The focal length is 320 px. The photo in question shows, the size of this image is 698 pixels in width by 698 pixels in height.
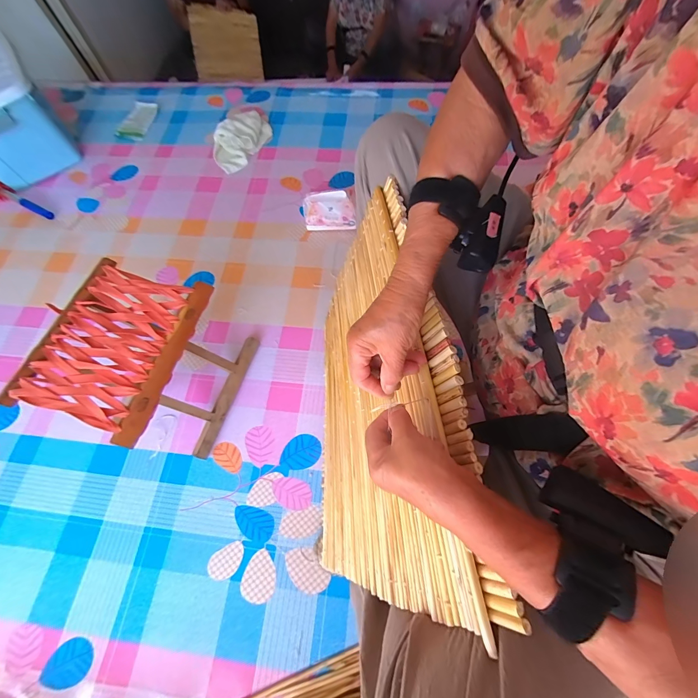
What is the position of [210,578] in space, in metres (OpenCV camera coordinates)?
(-0.255, 0.424, 0.586)

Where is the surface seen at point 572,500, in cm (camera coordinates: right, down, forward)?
(15.8, 10.7, 22.4)

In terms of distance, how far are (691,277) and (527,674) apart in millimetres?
280

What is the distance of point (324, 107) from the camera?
1003 mm

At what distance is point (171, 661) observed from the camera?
54.1cm

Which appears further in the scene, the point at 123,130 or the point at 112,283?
the point at 123,130

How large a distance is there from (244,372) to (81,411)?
1.005ft

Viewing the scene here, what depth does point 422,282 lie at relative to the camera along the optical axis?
0.918 feet

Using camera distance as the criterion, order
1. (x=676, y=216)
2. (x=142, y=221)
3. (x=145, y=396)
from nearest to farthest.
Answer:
(x=676, y=216)
(x=145, y=396)
(x=142, y=221)

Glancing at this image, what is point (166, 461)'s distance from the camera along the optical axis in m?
0.671

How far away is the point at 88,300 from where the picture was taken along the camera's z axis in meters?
0.541

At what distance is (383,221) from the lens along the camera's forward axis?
16.69 inches

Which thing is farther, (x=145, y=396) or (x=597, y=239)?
(x=145, y=396)

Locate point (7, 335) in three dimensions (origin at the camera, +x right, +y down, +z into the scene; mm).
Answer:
(-846, -34, 787)

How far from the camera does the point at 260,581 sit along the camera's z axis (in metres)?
0.586

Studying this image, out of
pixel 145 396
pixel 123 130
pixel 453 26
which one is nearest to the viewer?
pixel 145 396

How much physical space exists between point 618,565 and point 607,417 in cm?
8.4

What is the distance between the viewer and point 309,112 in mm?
1004

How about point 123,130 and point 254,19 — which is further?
point 254,19

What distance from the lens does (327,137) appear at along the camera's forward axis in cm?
97.5

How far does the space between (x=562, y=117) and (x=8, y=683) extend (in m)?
1.065

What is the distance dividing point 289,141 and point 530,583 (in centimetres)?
114.4

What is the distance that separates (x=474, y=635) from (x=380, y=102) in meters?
1.259
